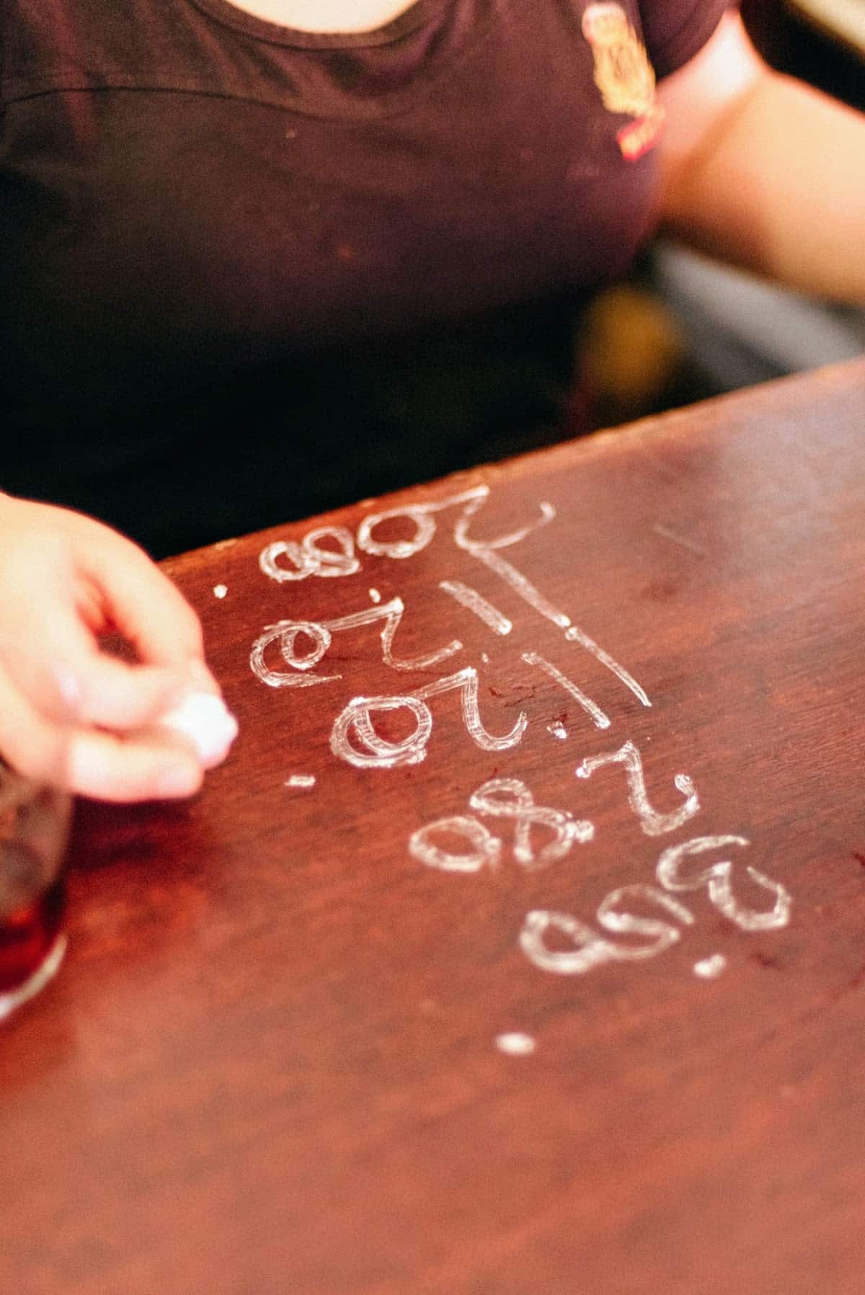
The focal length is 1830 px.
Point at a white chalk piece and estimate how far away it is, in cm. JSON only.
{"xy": [203, 726], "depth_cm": 56.4}
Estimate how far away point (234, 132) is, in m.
0.733
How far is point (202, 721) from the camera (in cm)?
56.3
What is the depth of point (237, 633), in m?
0.649
